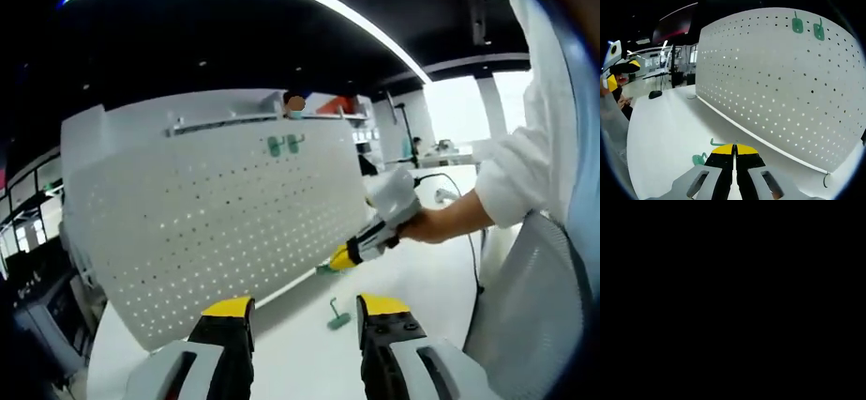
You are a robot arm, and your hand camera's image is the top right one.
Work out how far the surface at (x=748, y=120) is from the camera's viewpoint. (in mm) 253 millimeters
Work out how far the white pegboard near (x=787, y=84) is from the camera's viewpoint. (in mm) 157 millimeters
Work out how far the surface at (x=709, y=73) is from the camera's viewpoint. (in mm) 328 millimeters
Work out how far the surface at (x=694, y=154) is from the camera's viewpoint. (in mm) 167 millimeters
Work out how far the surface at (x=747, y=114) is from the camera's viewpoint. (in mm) 251 millimeters
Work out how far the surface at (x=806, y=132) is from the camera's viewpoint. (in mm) 143 millimeters
